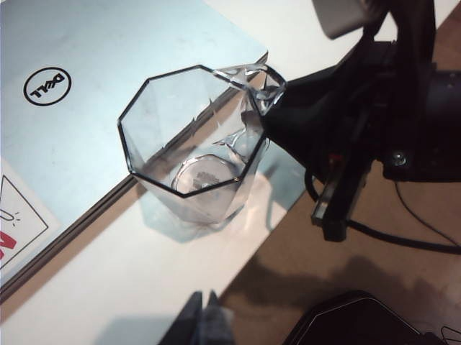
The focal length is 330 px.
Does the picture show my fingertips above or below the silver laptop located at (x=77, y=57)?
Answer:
below
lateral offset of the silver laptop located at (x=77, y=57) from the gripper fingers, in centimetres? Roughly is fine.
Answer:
14 to the left
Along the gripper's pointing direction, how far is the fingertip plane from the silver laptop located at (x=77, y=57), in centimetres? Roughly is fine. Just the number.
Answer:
24
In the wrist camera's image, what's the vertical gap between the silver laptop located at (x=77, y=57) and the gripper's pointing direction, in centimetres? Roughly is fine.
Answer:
3 up
